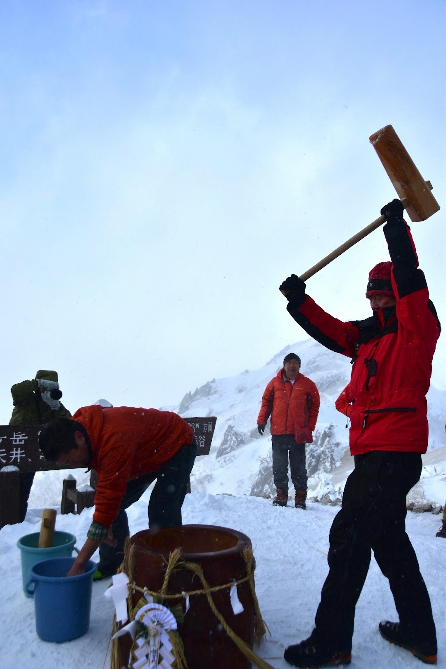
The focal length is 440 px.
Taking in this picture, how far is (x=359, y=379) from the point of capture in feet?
7.79

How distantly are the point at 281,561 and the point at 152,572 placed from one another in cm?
210

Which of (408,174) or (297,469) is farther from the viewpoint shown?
(297,469)

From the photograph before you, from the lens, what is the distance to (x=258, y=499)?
20.9 feet

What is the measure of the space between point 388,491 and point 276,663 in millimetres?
1011

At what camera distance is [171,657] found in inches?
70.2

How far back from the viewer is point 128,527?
3.26 m

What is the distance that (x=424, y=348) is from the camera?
2.18 m

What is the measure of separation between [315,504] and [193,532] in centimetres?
468

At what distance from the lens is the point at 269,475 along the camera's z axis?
96.9 ft

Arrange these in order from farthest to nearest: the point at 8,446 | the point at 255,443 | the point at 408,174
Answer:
the point at 255,443, the point at 8,446, the point at 408,174

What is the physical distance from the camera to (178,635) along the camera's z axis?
1.83 meters

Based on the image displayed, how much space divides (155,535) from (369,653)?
4.11ft

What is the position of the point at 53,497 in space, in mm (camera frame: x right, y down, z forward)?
(-16859, 16201, 43500)

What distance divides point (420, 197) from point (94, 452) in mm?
2597

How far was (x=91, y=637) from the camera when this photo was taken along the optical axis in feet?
7.97

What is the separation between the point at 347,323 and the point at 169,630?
6.00ft

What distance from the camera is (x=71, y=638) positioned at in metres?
2.38

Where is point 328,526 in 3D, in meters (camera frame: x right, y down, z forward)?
(1.15, 2.11, 4.80)

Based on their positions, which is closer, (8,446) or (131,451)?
(131,451)

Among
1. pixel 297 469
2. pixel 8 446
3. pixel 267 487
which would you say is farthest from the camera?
pixel 267 487

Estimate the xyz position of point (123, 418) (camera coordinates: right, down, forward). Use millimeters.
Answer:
(-609, 515, 2668)

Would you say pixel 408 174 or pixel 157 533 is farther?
pixel 408 174
